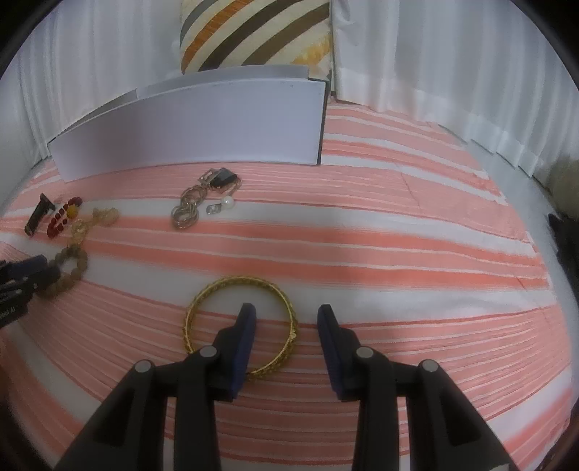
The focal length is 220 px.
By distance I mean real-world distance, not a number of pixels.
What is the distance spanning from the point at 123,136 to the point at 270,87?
0.20 meters

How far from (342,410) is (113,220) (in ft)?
0.82

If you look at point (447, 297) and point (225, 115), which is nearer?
point (447, 297)

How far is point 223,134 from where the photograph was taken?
0.21 meters

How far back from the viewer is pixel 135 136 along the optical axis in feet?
0.68

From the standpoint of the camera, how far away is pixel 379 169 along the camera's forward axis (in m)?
0.24

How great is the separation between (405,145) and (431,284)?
27.2cm

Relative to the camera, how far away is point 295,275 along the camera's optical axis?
0.473 ft

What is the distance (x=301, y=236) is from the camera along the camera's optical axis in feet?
0.54

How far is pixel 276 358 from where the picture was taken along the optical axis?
0.10 meters

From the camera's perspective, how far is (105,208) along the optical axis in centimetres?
19.3

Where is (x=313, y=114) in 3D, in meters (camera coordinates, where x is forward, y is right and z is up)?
(0.189, 0.028, 0.133)

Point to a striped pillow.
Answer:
(257,32)

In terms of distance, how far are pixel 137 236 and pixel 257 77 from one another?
430mm

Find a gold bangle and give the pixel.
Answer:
(200, 298)

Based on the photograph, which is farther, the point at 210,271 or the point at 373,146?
the point at 373,146

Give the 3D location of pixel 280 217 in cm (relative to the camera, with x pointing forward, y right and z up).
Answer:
(17.9, -0.5, 2.6)

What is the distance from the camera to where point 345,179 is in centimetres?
21.9
